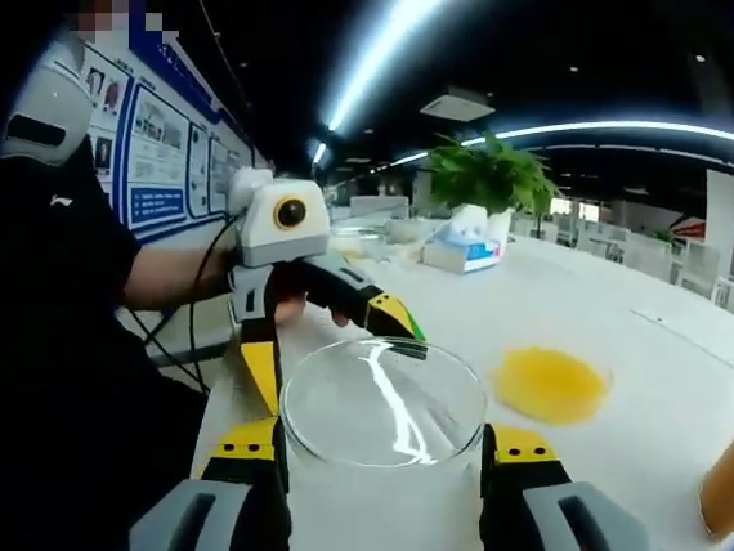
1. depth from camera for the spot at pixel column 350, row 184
588.1 centimetres
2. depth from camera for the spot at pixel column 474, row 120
404.1 centimetres
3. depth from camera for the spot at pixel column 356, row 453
9.4 centimetres
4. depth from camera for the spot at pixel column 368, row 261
54.3 centimetres
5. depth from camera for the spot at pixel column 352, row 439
10.2 centimetres
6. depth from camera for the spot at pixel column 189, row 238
249.6 centimetres
